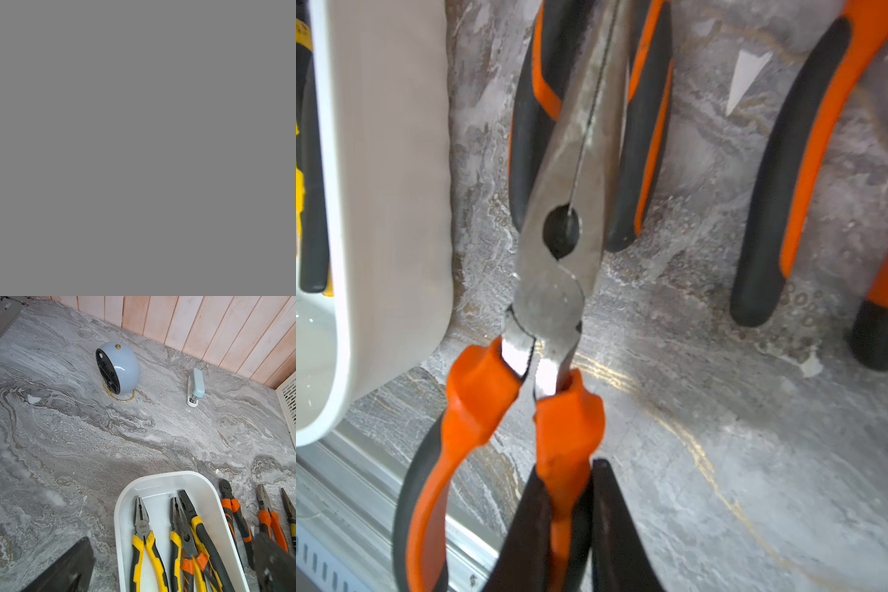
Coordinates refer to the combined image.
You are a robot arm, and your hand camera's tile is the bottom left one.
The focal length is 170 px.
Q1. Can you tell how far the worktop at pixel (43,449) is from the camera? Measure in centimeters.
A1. About 29.9 centimeters from the camera.

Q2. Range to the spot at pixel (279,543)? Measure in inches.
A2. Depth: 11.4 inches.

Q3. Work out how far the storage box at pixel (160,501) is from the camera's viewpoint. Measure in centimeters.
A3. It's 29.1 centimeters away.

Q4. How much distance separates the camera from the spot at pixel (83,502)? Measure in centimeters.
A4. It's roughly 27.4 centimeters from the lens.

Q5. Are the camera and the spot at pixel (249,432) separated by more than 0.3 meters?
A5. Yes.

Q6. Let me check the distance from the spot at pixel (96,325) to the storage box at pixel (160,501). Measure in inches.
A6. Around 18.1 inches, point to point.

